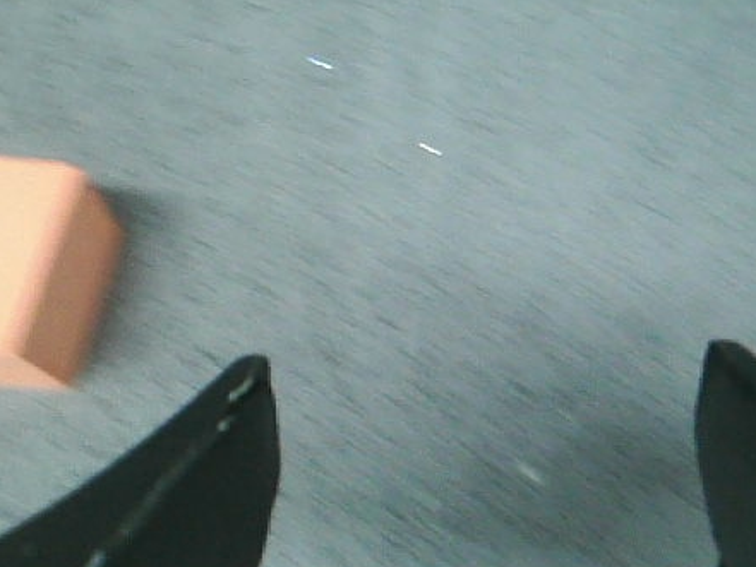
The separation between the fingertips and the orange cube measures 201 mm.
